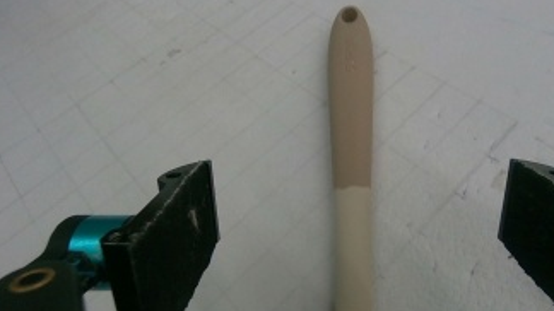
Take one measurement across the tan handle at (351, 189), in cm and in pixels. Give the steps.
Physical size ≈ 1.5 cm
Edges: (335, 189), (369, 189)
Apparent size = 369 − 335 = 34 px
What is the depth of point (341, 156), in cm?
16.7
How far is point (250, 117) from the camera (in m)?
0.194
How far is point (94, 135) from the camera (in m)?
0.203
